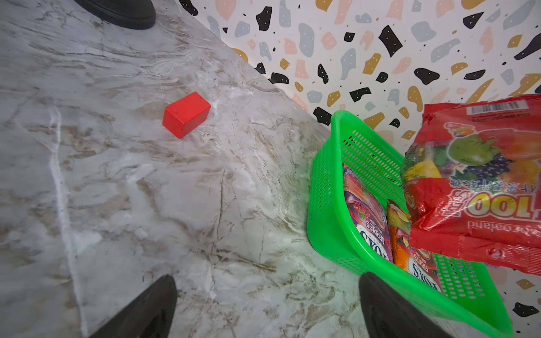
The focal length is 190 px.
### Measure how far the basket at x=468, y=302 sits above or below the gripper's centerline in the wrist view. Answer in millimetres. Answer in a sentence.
Moving 233 millimeters down aligns it.

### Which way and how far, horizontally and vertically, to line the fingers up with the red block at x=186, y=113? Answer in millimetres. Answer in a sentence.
Shift it 99 millimeters to the left and 47 millimeters up.

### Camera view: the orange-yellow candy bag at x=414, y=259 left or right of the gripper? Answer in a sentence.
It's right for the orange-yellow candy bag at x=414, y=259.

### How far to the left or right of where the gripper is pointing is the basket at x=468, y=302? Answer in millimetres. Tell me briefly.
340 millimeters to the right.

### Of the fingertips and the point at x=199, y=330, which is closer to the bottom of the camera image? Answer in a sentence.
The point at x=199, y=330 is nearer the bottom of the camera image than the fingertips.

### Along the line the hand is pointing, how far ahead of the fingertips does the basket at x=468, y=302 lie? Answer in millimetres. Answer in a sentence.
The basket at x=468, y=302 is 133 millimeters ahead.

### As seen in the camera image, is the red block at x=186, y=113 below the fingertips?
No.

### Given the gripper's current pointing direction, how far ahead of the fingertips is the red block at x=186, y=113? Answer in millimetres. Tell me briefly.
Roughly 179 millimeters.

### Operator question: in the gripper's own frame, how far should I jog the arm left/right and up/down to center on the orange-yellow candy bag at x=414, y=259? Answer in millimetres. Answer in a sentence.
The alignment correction needed for the orange-yellow candy bag at x=414, y=259 in the gripper's own frame is 238 millimeters to the right and 164 millimeters down.

